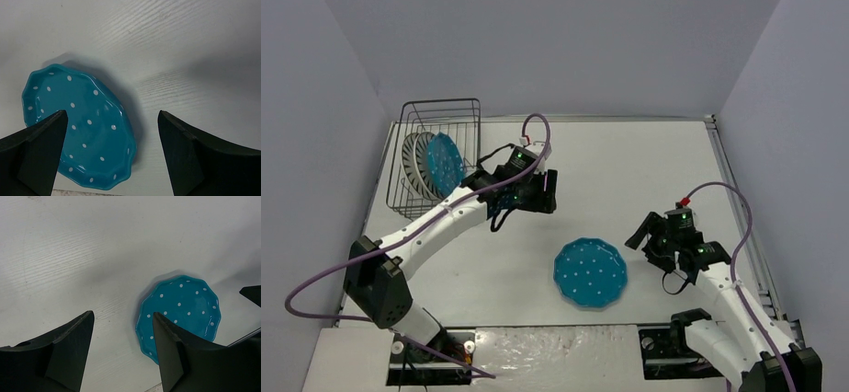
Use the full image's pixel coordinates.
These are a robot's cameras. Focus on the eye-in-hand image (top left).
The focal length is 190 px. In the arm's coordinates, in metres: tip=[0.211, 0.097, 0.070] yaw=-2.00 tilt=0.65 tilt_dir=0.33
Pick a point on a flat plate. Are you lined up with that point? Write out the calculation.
Flat plate: at (112, 117)
Going straight down, the gripper lands at: (142, 84)
Gap right in the image ~ -0.032 m
Gap up in the image ~ -0.045 m
Image right, in the arm's axes = (cos(yaw), sin(yaw)) = (cos(-2.00), sin(-2.00)) = (-0.416, -0.909)
Image up, in the arm's axes = (-sin(yaw), cos(yaw)) = (0.909, -0.416)
Move = gap right * image right + gap up * image up = -0.032 * (-0.416, -0.909) + (-0.045) * (0.909, -0.416) = (-0.028, 0.048) m
New position = tip + move = (0.211, 0.097) + (-0.028, 0.048) = (0.183, 0.145) m
Distance to move = sqrt((-0.028)**2 + 0.048**2) = 0.056 m
Lined up (within 0.02 m)? 0.056 >= 0.02, so no
